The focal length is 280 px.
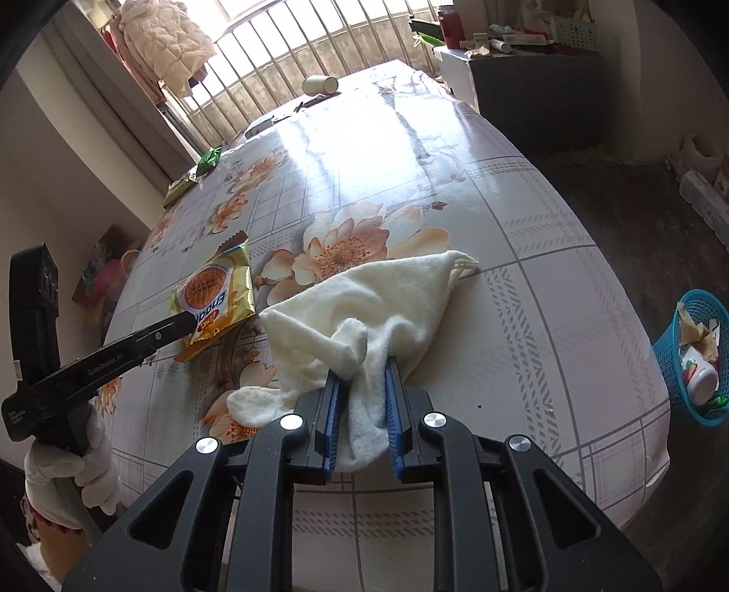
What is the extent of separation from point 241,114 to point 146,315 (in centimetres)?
224.1

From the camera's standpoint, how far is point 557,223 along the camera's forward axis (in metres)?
0.13

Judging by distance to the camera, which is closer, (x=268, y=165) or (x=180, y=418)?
(x=180, y=418)

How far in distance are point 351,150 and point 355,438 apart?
26.1cm

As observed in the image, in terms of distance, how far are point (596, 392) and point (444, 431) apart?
7.9cm

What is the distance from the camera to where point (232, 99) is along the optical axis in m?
1.60

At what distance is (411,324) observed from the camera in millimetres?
123

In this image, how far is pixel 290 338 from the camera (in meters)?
0.12

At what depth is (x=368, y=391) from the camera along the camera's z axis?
0.10 m

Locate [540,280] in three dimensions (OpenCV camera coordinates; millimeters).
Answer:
(89, -10, 120)

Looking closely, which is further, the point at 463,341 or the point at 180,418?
the point at 180,418

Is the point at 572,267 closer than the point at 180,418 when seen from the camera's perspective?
Yes

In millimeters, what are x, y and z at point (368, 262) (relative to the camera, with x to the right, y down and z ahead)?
(3, -24, 170)

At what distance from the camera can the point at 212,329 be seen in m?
0.18

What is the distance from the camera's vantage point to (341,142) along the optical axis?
27.9cm

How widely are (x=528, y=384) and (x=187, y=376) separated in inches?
8.80

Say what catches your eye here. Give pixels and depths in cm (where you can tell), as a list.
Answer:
- white cloth (378,301): 12.9 cm
- blue mesh basket (693,364)

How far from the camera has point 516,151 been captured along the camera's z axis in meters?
0.17
